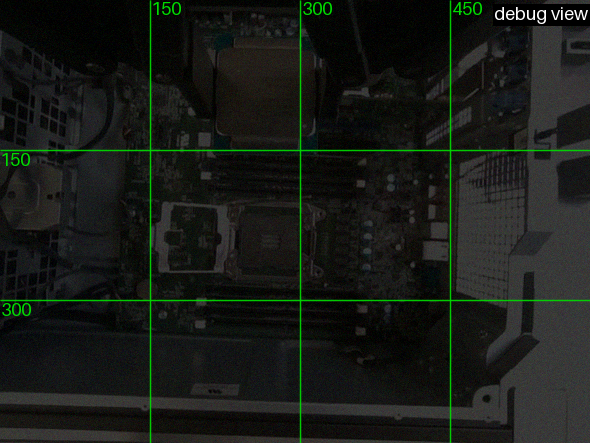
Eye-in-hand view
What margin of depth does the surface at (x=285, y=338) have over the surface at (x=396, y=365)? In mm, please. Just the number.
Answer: 61
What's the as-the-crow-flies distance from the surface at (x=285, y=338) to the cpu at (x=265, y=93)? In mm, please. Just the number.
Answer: 258
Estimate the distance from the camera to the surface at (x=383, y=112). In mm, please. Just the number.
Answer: 315
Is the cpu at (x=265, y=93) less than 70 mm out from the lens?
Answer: nope
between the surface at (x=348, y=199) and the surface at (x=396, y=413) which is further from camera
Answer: surface at (x=348, y=199)
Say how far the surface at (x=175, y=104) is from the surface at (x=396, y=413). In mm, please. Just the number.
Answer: 319
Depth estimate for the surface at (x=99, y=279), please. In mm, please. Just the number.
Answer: 366
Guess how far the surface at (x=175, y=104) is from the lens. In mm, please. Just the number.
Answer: 356
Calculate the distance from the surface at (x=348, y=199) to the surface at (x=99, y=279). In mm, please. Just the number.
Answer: 263
